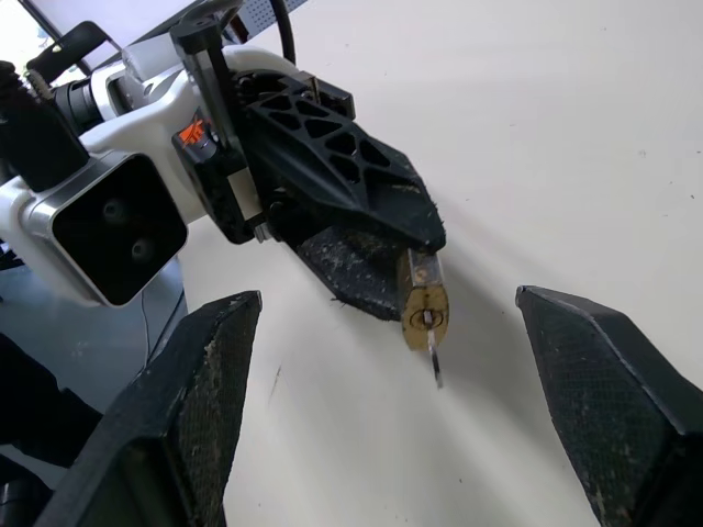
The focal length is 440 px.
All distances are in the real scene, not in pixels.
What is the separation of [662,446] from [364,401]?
148mm

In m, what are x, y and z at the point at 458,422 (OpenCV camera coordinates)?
(0.045, 0.064, 0.173)

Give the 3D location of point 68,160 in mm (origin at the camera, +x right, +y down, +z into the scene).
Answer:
(-81, -30, 125)

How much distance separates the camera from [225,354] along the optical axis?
77 millimetres

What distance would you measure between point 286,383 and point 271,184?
120 mm

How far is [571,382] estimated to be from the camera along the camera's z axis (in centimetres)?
7.9

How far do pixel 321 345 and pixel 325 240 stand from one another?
9.5 cm

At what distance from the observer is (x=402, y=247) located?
0.106 m

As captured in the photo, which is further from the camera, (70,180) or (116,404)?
(70,180)

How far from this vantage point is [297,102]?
0.426 feet

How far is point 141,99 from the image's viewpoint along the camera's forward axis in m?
0.187

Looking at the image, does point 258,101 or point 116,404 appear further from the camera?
point 258,101

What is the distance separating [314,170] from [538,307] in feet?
0.206

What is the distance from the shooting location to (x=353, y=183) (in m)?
0.110

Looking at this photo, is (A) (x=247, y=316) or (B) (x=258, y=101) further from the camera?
(B) (x=258, y=101)

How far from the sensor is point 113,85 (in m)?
0.209

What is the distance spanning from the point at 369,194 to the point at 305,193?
17 millimetres

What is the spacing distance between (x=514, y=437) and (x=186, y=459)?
13.7 centimetres

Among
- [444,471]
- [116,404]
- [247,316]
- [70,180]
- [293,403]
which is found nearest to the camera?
[116,404]

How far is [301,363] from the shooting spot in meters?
0.226

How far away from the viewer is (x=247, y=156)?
5.31 inches

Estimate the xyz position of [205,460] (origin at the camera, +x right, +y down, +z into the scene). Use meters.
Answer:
(-0.022, 0.031, 0.067)

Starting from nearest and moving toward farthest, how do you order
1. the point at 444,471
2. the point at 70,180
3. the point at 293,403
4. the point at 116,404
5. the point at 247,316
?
1. the point at 116,404
2. the point at 247,316
3. the point at 70,180
4. the point at 444,471
5. the point at 293,403
